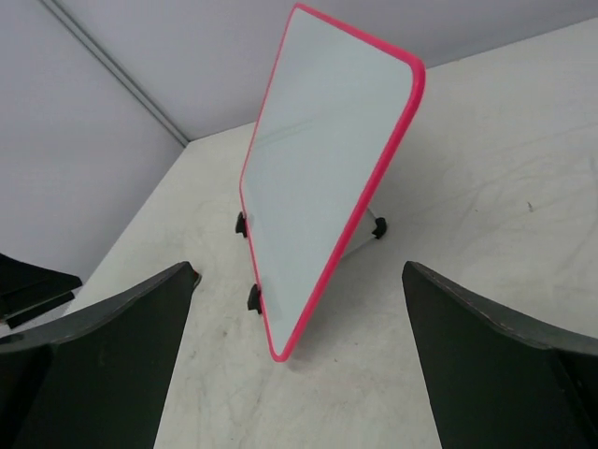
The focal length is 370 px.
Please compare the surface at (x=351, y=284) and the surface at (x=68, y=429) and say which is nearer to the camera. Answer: surface at (x=68, y=429)
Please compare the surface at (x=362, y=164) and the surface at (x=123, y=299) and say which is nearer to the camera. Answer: surface at (x=123, y=299)
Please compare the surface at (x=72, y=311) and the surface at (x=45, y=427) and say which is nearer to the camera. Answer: surface at (x=45, y=427)
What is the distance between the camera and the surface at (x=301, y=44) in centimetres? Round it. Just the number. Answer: 40
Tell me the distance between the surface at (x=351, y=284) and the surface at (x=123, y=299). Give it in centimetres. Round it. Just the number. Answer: 30
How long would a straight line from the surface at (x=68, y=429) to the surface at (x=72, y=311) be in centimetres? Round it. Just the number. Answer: 78
